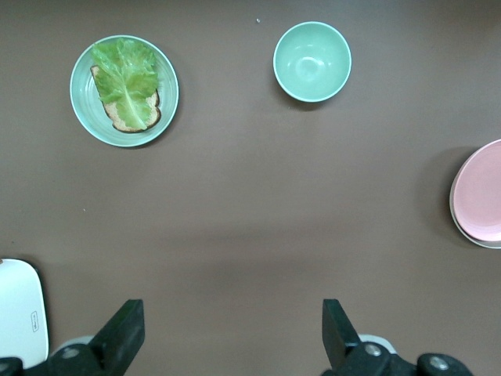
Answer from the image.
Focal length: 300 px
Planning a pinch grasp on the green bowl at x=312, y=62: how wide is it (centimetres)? 13.6 centimetres.
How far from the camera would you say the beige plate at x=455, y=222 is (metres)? 0.563 metres.
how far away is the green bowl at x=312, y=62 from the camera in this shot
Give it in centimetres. 55.9 centimetres.
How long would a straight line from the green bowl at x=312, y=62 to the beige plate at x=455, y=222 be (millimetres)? 400 millimetres.
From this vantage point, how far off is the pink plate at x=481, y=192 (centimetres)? 57.3 centimetres.
